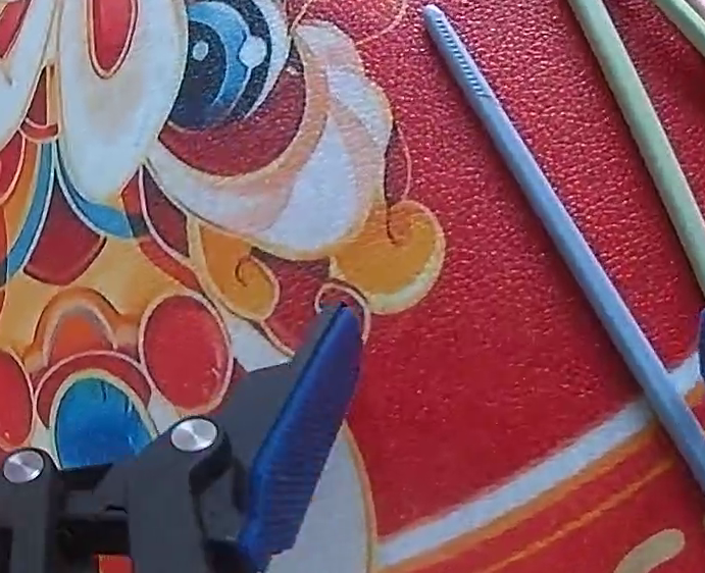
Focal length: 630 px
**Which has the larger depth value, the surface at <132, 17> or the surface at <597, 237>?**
the surface at <132, 17>

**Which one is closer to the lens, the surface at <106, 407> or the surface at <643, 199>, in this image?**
the surface at <643, 199>

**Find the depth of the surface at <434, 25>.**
0.140 m

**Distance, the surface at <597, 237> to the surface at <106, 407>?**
0.127 m

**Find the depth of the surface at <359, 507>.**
0.136 m

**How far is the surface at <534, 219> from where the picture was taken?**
0.134 m

